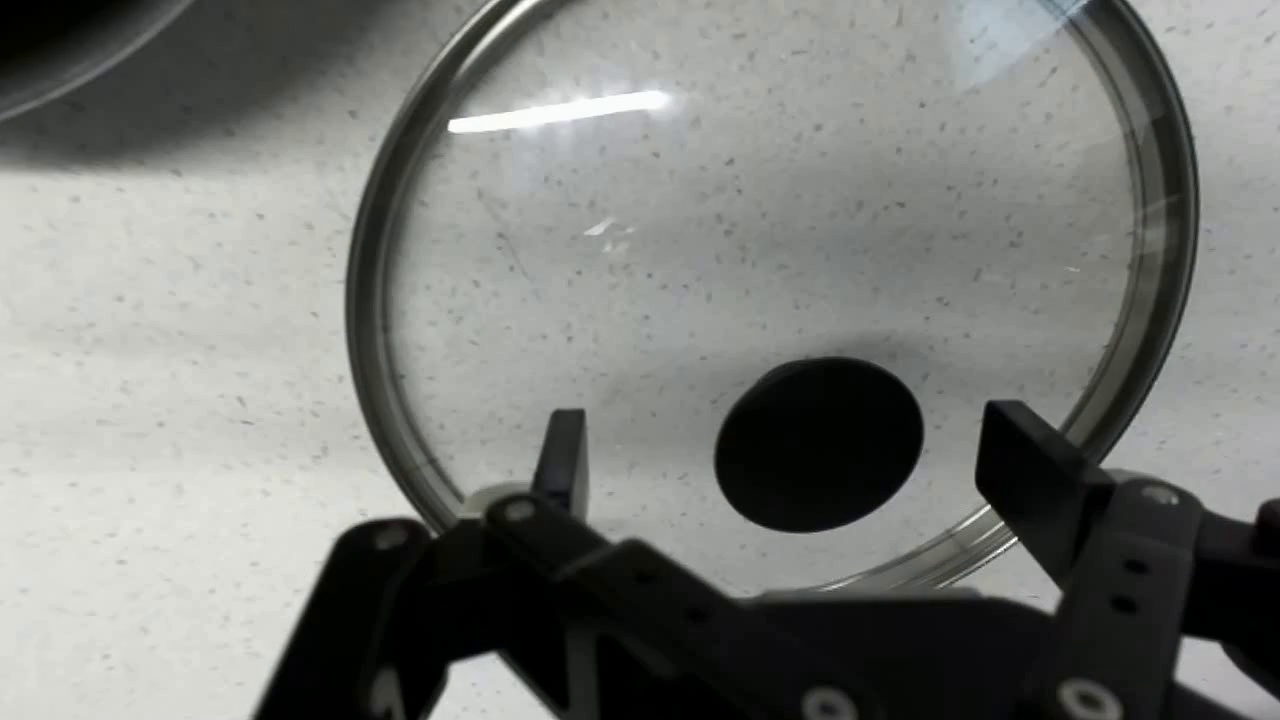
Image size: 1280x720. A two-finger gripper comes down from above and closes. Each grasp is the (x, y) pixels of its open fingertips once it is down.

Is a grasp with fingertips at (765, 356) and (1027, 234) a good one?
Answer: No

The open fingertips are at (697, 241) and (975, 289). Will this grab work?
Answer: No

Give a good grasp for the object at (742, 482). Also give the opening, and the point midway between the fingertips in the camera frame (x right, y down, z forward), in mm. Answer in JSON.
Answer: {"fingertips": [[676, 448], [916, 341]], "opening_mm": 80, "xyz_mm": [45, 14, 226]}

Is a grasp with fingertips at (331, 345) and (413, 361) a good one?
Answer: Yes

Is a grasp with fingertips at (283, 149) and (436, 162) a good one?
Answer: No

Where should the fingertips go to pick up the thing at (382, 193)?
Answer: [[319, 309], [420, 317]]

